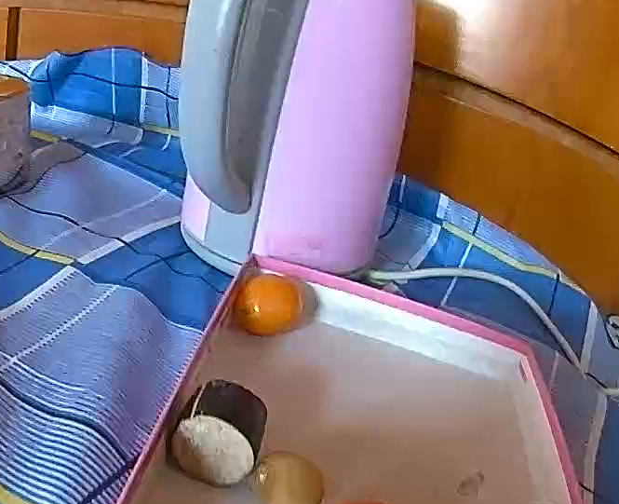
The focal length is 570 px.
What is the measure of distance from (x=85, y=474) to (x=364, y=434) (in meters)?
0.133

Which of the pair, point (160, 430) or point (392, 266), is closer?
point (160, 430)

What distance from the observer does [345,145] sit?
1.131 ft

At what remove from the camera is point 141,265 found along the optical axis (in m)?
0.354

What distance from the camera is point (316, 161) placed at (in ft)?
1.118

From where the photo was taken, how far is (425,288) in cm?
43.2

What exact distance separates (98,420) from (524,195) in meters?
0.438

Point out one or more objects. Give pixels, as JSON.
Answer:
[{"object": "pink-rimmed tray", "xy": [560, 422]}]

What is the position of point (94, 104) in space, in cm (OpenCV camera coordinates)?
(-23.5, -18.1, 61.7)

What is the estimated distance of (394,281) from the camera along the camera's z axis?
16.71 inches

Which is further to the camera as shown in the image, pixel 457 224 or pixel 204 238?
pixel 457 224

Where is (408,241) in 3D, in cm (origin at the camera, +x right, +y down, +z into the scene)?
(9.0, -1.2, 52.0)

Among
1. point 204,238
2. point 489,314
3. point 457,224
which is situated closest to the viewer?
point 204,238

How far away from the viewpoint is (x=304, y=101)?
1.059ft

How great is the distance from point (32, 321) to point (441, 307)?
0.273m

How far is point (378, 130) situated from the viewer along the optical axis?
356 mm

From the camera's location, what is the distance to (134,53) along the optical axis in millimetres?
592

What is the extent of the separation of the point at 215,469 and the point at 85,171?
0.349 m
